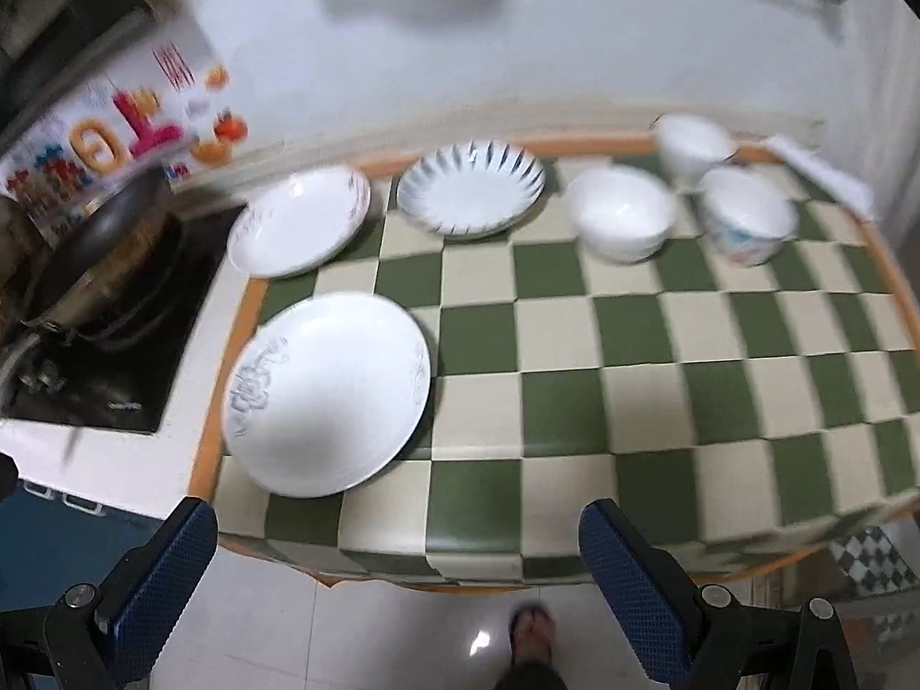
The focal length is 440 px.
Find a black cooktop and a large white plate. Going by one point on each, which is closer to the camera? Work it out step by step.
Black cooktop: at (110, 376), depth ≈ 53.8 cm
Large white plate: at (327, 391), depth ≈ 41.7 cm
Compare the depths: 41.7 < 53.8
Closer: large white plate
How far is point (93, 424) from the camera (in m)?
0.51
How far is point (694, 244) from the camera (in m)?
0.38
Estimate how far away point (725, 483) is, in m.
0.27
